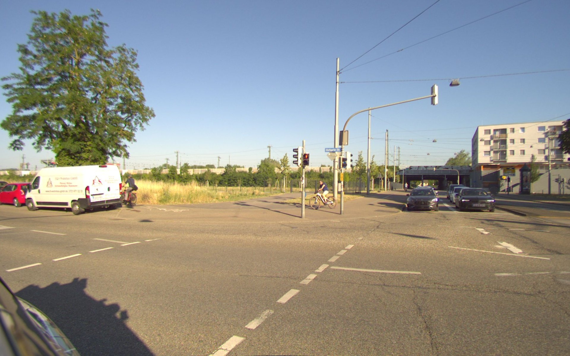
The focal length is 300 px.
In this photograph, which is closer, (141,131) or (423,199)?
(423,199)

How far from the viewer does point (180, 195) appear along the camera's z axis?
21.2m

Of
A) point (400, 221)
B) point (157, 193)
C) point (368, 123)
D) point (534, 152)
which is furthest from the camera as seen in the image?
point (534, 152)

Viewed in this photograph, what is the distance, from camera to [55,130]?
2314 cm

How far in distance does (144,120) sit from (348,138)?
67.2 ft

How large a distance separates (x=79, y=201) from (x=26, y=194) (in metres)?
4.61

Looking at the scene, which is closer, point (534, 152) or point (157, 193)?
point (157, 193)

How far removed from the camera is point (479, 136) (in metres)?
79.9

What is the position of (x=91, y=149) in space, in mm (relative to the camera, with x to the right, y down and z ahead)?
(-16598, -2390, 26040)

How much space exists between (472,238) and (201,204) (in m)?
16.6

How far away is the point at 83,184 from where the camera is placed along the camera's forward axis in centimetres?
1482

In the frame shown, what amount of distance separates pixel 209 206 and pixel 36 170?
9510mm

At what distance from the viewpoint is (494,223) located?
11626 mm

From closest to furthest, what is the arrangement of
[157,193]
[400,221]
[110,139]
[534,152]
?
[400,221], [157,193], [110,139], [534,152]

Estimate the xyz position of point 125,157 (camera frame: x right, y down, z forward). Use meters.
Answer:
(-14.41, -1.80, 27.45)

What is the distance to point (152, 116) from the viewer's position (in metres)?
31.6

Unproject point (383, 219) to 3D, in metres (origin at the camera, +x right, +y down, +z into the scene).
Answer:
(4.61, 1.87, 13.32)

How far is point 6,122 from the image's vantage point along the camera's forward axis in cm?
2278

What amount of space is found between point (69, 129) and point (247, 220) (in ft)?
71.5

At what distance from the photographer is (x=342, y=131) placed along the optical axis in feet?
50.4

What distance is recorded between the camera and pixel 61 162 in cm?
2558

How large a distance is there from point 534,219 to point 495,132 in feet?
268
